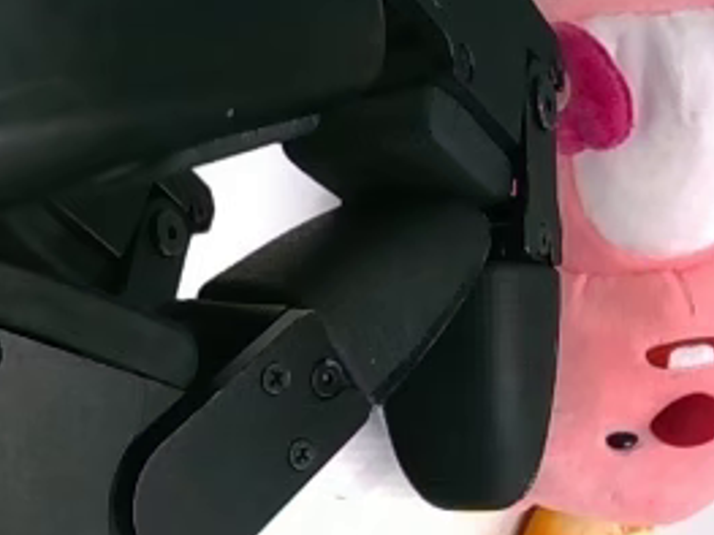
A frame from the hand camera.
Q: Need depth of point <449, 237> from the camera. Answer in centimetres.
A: Close to 13.2 cm.
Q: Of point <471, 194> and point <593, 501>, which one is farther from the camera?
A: Point <593, 501> lies farther out.
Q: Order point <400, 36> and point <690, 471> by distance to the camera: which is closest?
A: Going with point <400, 36>.
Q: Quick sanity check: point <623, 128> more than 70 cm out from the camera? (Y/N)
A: N
